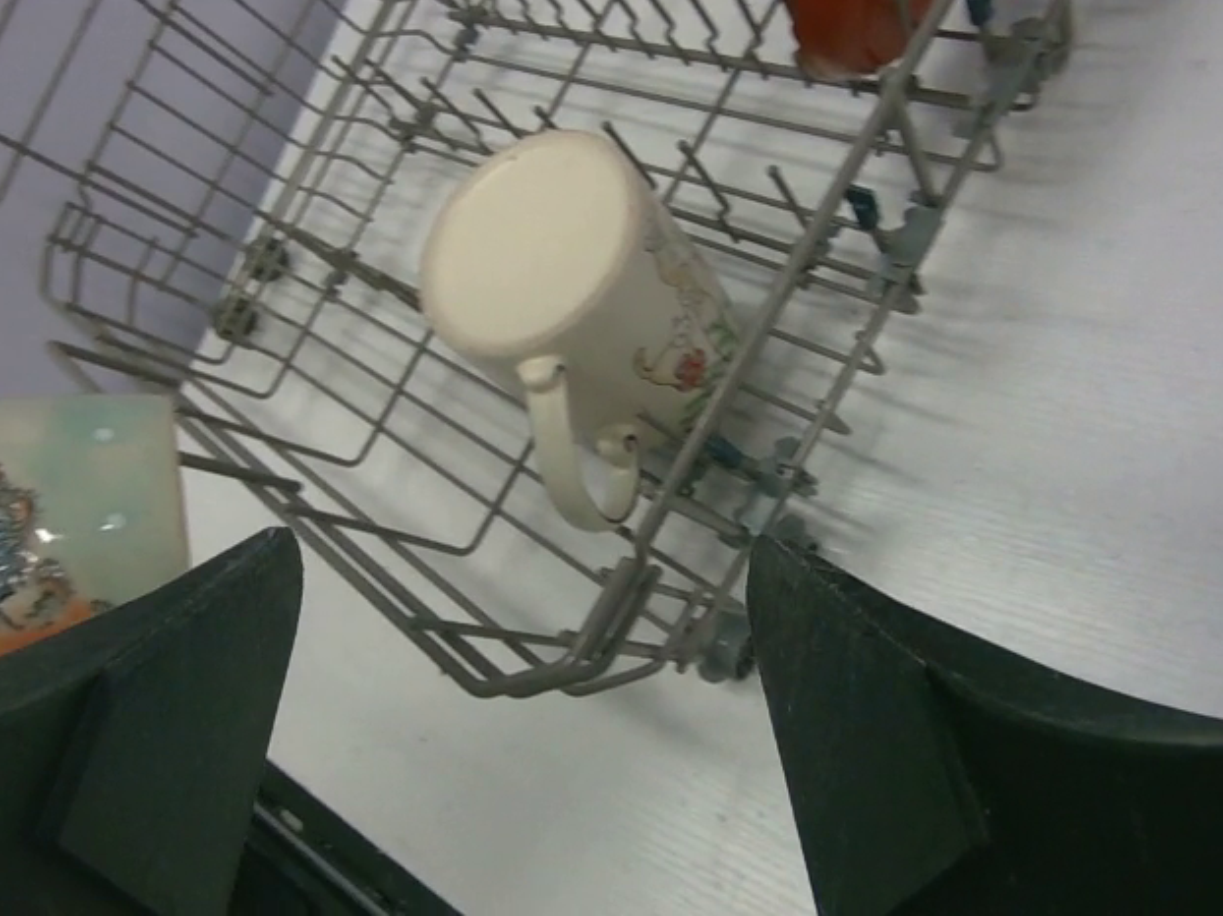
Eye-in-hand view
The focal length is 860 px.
Is the dish rack at (323, 91) to the left or right of the cream mug in the image?
=> left
Relative to the photo, should the dish rack at (323, 91) be pushed down or up so it arrives at the cream mug?
=> down
to bring the dish rack at (323, 91) to the cream mug, closer to camera or farther from camera?
=> closer
Can you confirm whether the cream mug is narrower than 7.4 cm? (yes/no)
=> no
